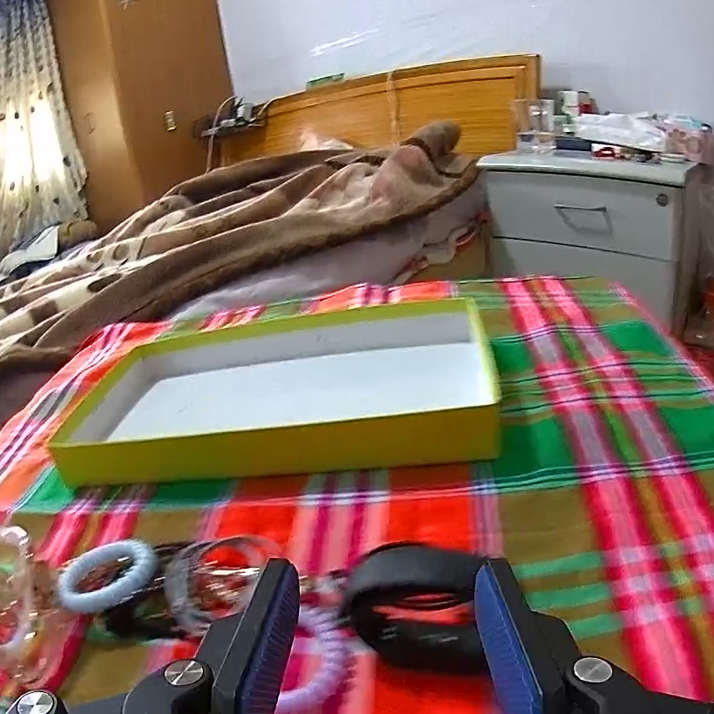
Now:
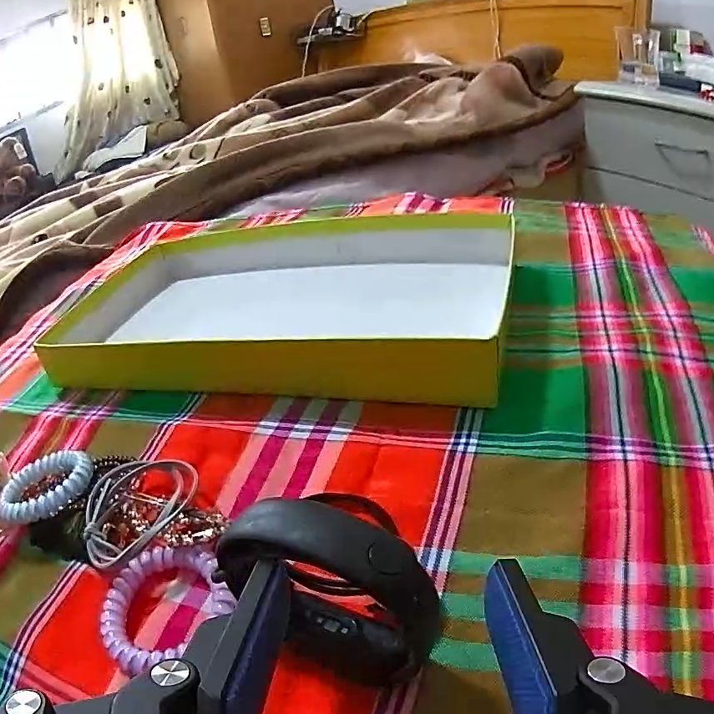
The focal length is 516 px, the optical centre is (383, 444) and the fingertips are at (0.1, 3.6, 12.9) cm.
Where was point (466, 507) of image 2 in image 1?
[503, 533]
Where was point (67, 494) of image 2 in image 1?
[141, 578]
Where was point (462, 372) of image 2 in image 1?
[473, 434]
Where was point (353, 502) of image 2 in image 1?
[412, 545]
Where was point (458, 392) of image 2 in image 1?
[468, 450]
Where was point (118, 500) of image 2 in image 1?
[197, 577]
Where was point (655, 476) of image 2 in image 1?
[632, 486]
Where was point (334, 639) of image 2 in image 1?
[438, 648]
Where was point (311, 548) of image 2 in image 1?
[431, 582]
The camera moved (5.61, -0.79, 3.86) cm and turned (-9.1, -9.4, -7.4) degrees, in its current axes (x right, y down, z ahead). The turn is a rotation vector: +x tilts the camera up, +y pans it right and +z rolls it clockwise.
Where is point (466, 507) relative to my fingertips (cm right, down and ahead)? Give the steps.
Match in image 1: (503, 533)
Lens distortion: small
Without the rotation = (503, 533) rotated by (9.1, 9.4, 7.4) degrees = (586, 473)
Parallax in x = 586 - 466 = 120 px
Pixels from centre = 586 - 383 = 203 px
Depth = (focal length × move right - pixels from centre × move ahead) / parallax = (516 × 5.61 - 203 × 3.86) / 120 = (2894.76 - 783.58) / 120 = 2111.18 / 120 = 17.6 cm
Right of the camera = (x - centre x) × depth / focal length = (466 - 383) × 17.6 / 516 = 2.8 cm
Down from the camera = (y - centre y) × depth / focal length = (507 - 444) × 17.6 / 516 = 2.1 cm
From the fingertips = (right, down, depth) - fingertips = (2.8, 2.1, 17.6) - (0.1, 3.6, 12.9) = (2.7, -1.5, 4.7) cm
Between the fingers? no
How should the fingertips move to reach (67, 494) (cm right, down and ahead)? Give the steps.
Match in image 1: (141, 578)
Lens distortion: too large to triangulate
Depth by eye ≈ 18.4 cm
Right of the camera ≈ -13.1 cm
Down from the camera ≈ 2.1 cm
From the fingertips = (right, down, depth) - fingertips = (-13.1, 2.1, 18.4) - (0.1, 3.6, 12.9) = (-13.2, -1.5, 5.5) cm
Between the fingers? no
